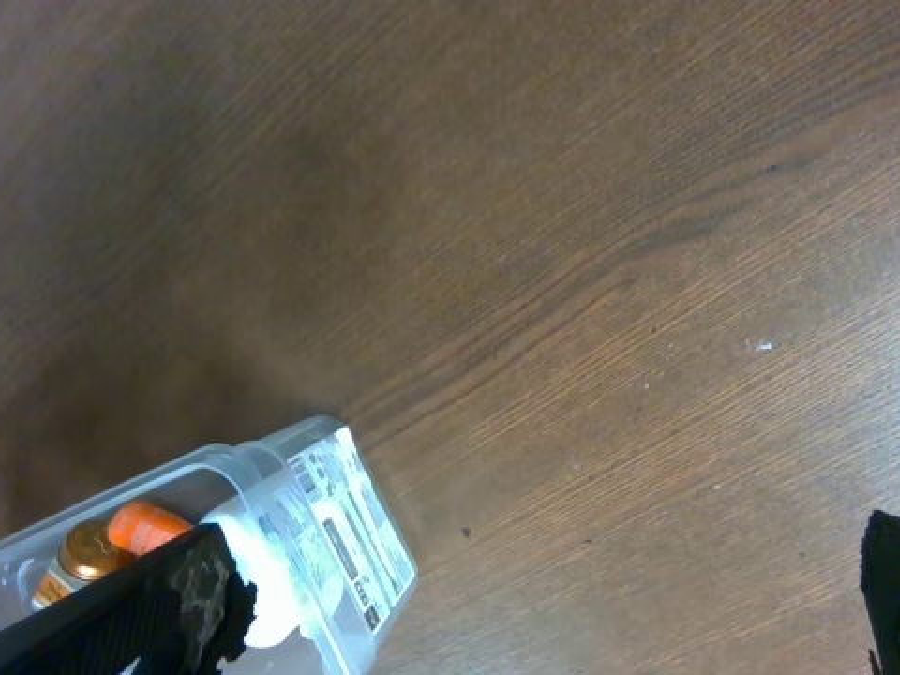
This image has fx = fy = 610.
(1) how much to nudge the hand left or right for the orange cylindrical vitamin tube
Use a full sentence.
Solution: The horizontal offset in the image from the tool tip to the orange cylindrical vitamin tube is 0.220 m to the left.
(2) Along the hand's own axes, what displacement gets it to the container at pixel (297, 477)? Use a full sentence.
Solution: Using the gripper's own axes, the move from the fingertips to the container at pixel (297, 477) is 0.104 m to the left, 0.103 m down and 0.152 m forward.
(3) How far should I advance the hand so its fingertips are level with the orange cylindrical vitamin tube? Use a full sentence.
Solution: In the gripper's forward direction, the gap from the tips to the orange cylindrical vitamin tube measures 0.196 m.
